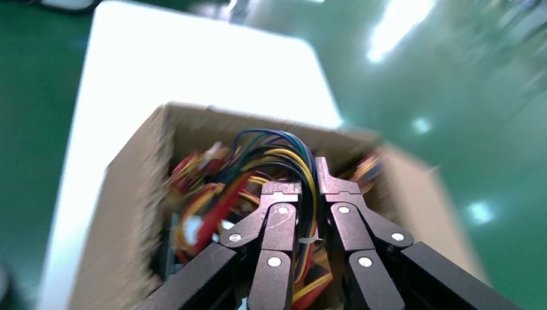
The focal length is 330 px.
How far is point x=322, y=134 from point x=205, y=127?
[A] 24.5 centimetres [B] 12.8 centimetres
[B] 12.8 centimetres
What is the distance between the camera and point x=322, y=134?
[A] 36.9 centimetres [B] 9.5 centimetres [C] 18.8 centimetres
[A] 36.9 centimetres
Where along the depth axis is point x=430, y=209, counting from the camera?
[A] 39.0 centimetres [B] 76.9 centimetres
[A] 39.0 centimetres
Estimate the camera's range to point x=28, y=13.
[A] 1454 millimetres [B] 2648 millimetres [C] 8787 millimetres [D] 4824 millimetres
[A] 1454 millimetres
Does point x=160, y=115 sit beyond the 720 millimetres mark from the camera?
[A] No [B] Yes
[A] No
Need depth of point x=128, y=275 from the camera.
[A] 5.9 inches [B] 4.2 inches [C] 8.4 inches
[C] 8.4 inches
